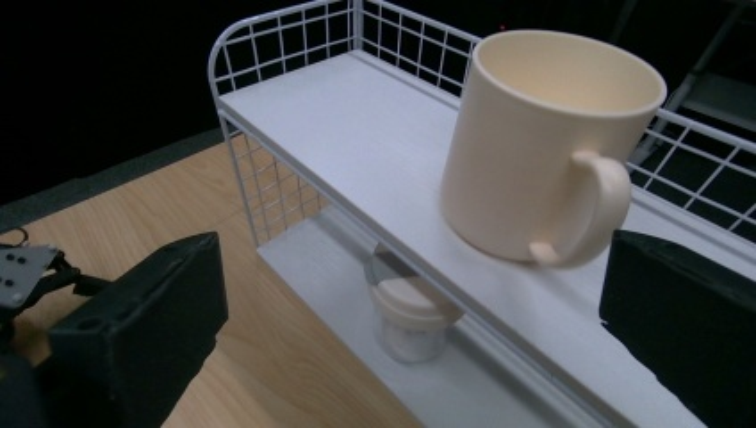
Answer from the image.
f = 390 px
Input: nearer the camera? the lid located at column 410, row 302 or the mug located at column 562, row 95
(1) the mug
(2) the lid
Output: 1
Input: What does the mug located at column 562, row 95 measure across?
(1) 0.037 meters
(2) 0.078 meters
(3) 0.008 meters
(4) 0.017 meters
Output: 2
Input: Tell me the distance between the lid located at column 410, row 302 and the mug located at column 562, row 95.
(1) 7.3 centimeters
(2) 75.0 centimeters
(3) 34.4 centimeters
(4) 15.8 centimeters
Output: 4
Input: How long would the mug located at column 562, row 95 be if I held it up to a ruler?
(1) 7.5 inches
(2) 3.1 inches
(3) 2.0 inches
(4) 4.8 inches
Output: 4
